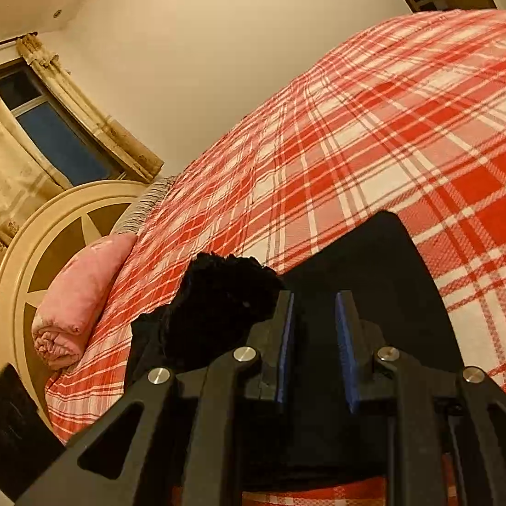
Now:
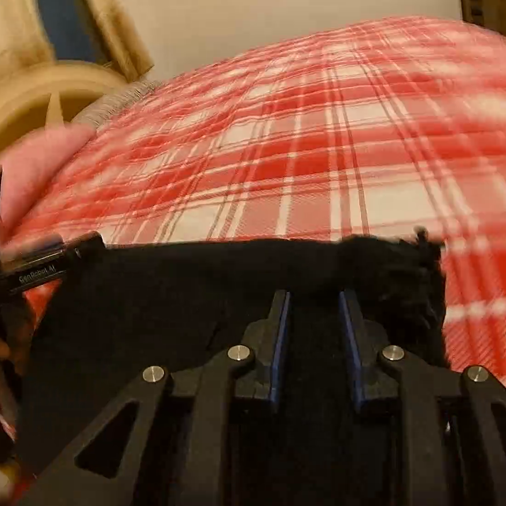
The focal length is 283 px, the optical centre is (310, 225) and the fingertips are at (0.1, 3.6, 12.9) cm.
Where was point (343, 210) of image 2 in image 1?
[350, 203]
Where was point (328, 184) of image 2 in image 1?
[336, 191]
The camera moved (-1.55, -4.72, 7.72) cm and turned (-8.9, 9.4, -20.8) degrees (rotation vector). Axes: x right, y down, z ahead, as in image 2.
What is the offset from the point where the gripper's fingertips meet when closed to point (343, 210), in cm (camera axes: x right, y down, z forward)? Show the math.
Match in image 1: (350, 203)
Lens distortion: small
Corrected for the turn = (350, 203) rotated by (8.9, -9.4, 20.8) degrees = (318, 167)
Shift in y = 167 − 210 = -43 px
Pixels from centre = 167 − 225 = -58 px
Depth = (focal length × move down − pixels from centre × move ahead) / shift = (283 × (-4.72) − (-58) × 7.72) / (-43) = (-1335.76 − (-447.76)) / (-43) = -888 / (-43) = 20.7 cm
Right of the camera = (x − centre x) × depth / focal length = (343 − 310) × 20.7 / 283 = 2.4 cm
Down from the camera = (y − centre y) × depth / focal length = (210 − 225) × 20.7 / 283 = -1.1 cm
Offset = (right, down, depth) − fingertips = (2.4, -1.1, 20.7) − (0.1, 3.6, 12.9) = (2.3, -4.7, 7.8) cm
Would the fingertips close on that exact spot? no
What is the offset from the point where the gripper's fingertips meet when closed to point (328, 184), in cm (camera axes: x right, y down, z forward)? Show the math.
Match in image 1: (336, 191)
Lens distortion: small
Corrected for the turn = (336, 191) rotated by (8.9, -9.4, 20.8) degrees = (309, 150)
Shift in y = 150 − 184 = -34 px
Pixels from centre = 150 − 225 = -75 px
Depth = (focal length × move down − pixels from centre × move ahead) / shift = (283 × (-4.72) − (-75) × 7.72) / (-34) = (-1335.76 − (-579)) / (-34) = -756.76 / (-34) = 22.3 cm
Right of the camera = (x − centre x) × depth / focal length = (328 − 310) × 22.3 / 283 = 1.4 cm
Down from the camera = (y − centre y) × depth / focal length = (184 − 225) × 22.3 / 283 = -3.2 cm
Offset = (right, down, depth) − fingertips = (1.4, -3.2, 22.3) − (0.1, 3.6, 12.9) = (1.3, -6.8, 9.4) cm
Would the fingertips close on that exact spot? no
